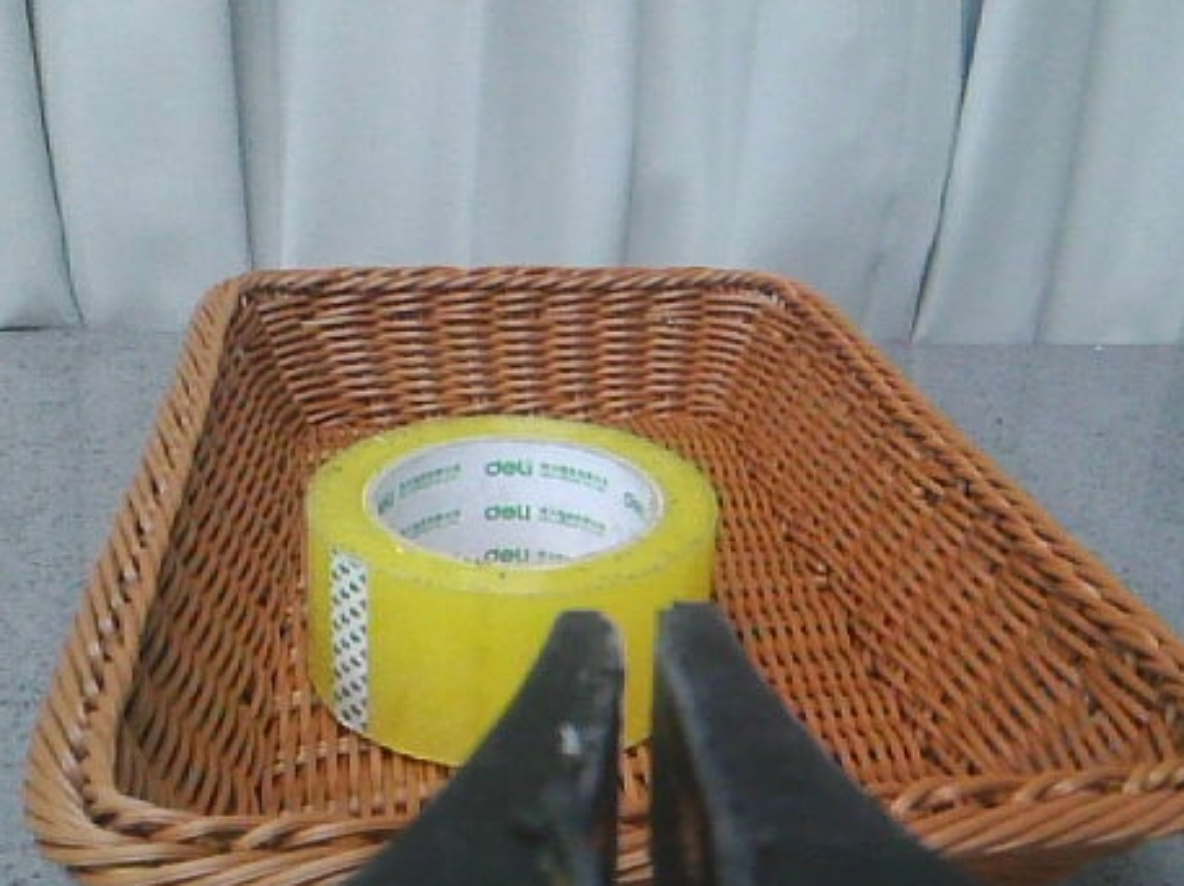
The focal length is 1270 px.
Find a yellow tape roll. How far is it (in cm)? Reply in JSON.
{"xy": [457, 527], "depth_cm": 37.3}
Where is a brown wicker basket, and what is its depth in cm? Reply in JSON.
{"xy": [970, 661], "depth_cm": 34.1}
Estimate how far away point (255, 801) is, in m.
0.298
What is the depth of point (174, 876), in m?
0.204
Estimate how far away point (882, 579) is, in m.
0.388
